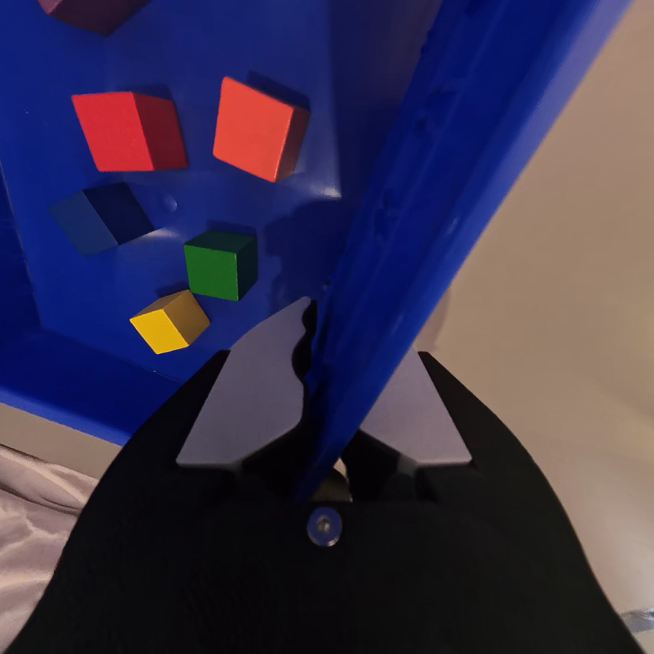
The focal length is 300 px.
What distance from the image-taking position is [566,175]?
11.6 cm

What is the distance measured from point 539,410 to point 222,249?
0.202m

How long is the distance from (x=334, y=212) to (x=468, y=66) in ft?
0.272

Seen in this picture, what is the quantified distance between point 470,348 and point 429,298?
131 mm

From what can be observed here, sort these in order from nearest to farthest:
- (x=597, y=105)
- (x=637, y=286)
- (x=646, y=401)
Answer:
1. (x=597, y=105)
2. (x=637, y=286)
3. (x=646, y=401)

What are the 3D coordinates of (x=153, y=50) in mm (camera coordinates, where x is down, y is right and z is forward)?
(-111, -69, 117)

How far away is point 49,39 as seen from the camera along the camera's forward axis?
12.1 cm

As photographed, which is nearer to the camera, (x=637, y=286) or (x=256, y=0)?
(x=256, y=0)

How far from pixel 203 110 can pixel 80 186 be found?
3.25 inches

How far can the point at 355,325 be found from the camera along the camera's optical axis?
0.081 metres

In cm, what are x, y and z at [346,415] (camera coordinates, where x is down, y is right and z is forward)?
(2.1, 0.5, 7.0)

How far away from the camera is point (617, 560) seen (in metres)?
0.249

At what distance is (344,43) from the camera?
10.5cm

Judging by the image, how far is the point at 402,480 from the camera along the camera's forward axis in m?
0.061

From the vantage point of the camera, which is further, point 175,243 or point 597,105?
point 175,243

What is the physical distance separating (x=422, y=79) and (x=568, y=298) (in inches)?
4.72

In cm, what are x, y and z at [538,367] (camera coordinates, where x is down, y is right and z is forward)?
(2.3, 11.9, 16.5)

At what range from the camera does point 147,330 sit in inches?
6.36

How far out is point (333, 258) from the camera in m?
0.148

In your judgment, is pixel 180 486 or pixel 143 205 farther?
pixel 143 205

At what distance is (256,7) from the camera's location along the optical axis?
105 mm

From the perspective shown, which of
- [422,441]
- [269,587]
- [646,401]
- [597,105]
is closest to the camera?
[269,587]

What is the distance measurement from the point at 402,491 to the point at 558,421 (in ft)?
0.590
